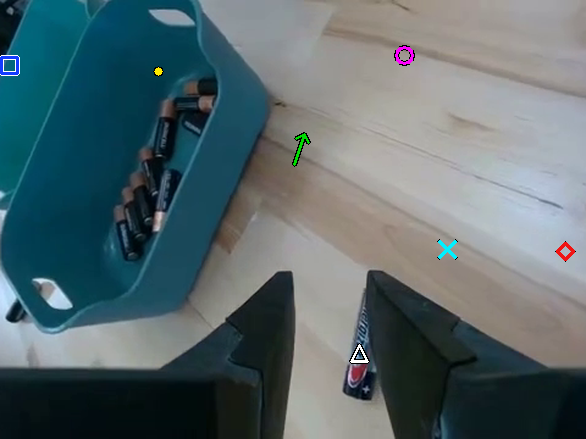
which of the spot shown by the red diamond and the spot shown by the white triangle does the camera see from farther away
spot shown by the white triangle
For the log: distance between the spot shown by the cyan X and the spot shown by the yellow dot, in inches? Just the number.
10.1
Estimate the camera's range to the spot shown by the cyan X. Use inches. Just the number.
7.1
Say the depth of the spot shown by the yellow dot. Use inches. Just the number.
12.3
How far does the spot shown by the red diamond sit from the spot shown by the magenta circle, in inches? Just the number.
5.1
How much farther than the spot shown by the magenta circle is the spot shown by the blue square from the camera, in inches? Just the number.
6.6
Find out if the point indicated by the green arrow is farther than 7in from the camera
yep
